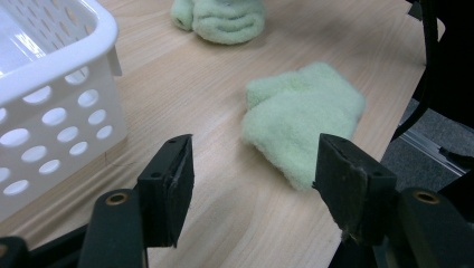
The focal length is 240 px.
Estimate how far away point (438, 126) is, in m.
1.051
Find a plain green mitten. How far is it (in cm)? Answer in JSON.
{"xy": [301, 126], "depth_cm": 15.7}
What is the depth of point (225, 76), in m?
0.204
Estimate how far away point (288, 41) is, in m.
0.245
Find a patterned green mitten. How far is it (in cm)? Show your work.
Pixel: (220, 19)
Endpoints: (173, 22), (264, 22)
Apparent span = 264 − 173 = 91 px
Real span ≈ 8.3 cm
Distance from the camera = focal length × real span / apparent span = 240 × 8.3 / 91 = 21.9 cm
